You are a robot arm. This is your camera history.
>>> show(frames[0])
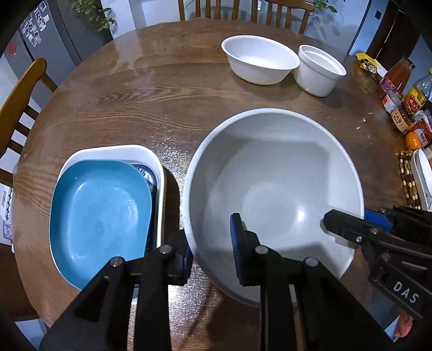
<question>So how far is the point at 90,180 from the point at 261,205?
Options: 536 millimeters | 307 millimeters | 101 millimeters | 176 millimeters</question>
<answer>176 millimeters</answer>
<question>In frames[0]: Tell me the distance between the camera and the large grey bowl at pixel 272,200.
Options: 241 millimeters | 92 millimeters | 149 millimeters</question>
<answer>149 millimeters</answer>
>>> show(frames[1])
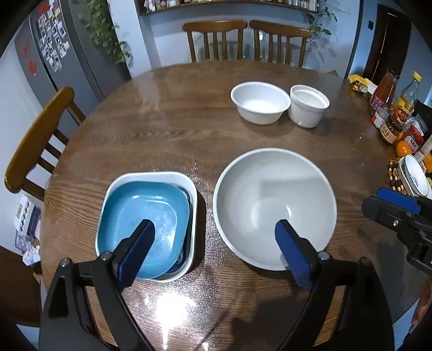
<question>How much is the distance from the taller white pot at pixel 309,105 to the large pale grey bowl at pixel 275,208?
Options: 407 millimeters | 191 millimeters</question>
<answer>191 millimeters</answer>
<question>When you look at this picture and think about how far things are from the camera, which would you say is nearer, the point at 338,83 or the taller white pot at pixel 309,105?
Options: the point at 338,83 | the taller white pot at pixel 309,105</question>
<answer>the taller white pot at pixel 309,105</answer>
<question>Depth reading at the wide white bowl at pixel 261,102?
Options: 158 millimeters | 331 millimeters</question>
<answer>331 millimeters</answer>
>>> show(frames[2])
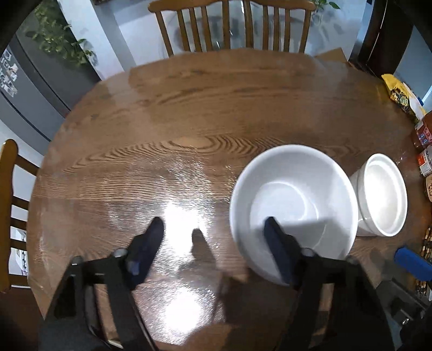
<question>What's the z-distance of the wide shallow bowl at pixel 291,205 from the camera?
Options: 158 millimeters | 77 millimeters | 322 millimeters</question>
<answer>158 millimeters</answer>
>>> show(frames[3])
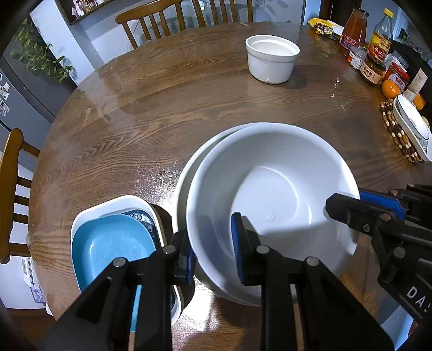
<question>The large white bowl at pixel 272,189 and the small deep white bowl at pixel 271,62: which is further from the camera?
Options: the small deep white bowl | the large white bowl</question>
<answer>the small deep white bowl</answer>
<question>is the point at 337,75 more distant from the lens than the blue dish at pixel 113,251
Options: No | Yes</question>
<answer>Yes</answer>
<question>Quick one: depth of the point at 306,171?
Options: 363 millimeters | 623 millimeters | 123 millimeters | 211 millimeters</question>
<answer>123 millimeters</answer>
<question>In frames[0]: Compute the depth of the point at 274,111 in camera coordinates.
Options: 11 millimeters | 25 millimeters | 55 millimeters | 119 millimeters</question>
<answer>119 millimeters</answer>
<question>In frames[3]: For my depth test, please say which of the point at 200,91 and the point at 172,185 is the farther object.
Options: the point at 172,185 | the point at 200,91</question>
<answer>the point at 200,91</answer>
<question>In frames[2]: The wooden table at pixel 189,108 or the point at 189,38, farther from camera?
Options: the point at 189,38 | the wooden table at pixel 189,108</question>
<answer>the point at 189,38</answer>
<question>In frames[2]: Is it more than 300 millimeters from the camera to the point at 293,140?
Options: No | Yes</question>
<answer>No</answer>
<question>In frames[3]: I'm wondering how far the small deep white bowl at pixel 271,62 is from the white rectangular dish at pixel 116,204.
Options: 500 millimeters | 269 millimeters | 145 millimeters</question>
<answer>269 millimeters</answer>
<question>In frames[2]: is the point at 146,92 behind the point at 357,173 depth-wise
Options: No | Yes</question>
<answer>Yes</answer>
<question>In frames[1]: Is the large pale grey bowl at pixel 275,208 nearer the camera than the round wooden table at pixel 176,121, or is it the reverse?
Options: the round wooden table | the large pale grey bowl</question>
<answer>the large pale grey bowl</answer>
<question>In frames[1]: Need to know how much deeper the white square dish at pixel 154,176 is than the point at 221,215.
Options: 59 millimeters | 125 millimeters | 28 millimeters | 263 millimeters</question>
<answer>59 millimeters</answer>
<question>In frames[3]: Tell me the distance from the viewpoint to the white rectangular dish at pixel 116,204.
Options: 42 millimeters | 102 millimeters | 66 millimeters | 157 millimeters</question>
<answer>157 millimeters</answer>
